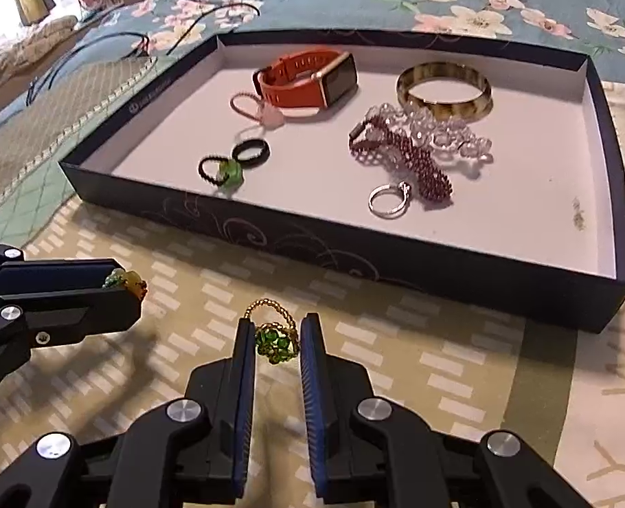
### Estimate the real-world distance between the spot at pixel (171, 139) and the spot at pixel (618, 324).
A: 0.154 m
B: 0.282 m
B

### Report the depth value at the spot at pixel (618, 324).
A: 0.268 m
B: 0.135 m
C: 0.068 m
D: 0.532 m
B

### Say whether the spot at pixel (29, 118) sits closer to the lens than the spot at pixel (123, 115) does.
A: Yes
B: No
B

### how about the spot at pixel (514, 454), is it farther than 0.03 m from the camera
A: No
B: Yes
B

